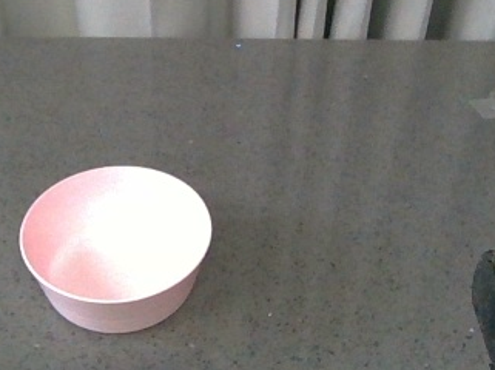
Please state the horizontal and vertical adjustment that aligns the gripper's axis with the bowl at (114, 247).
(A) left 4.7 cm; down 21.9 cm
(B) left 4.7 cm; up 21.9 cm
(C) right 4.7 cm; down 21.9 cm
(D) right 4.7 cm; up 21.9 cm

A

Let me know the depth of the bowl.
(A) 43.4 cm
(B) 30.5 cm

A

